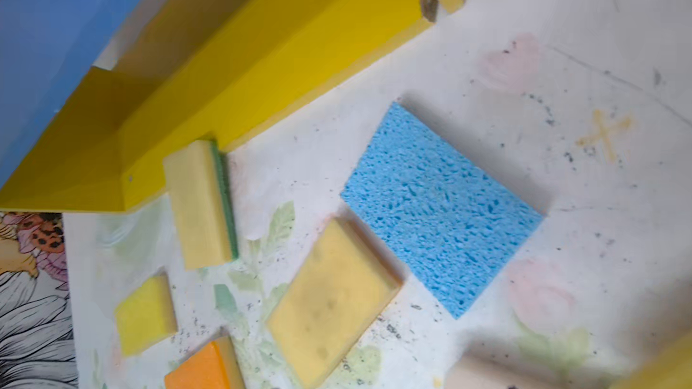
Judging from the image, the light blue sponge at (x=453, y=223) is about 12.0 cm long.
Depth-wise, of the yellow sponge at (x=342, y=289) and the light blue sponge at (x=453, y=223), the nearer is the light blue sponge.
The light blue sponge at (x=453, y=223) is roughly 7.5 cm across.
